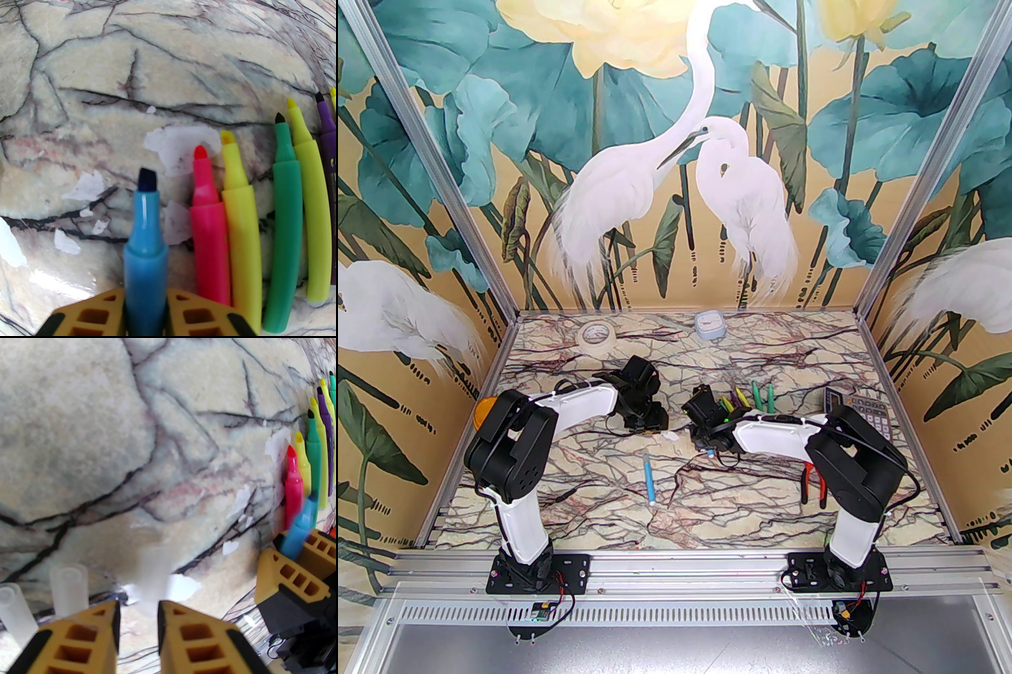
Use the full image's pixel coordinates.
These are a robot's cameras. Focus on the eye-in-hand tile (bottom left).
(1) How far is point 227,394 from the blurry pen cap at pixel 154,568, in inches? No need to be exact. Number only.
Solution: 4
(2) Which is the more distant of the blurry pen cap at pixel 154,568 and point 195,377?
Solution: blurry pen cap at pixel 154,568
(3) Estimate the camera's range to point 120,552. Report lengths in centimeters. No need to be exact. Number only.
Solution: 9
